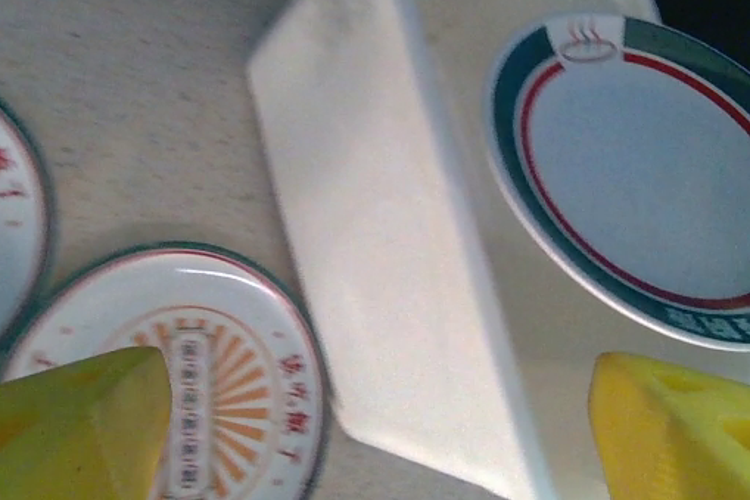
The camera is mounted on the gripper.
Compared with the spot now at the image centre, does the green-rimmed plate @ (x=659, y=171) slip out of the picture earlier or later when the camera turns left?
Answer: Earlier.
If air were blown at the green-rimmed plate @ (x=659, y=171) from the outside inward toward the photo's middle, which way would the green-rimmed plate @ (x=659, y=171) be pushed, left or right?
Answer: Left.
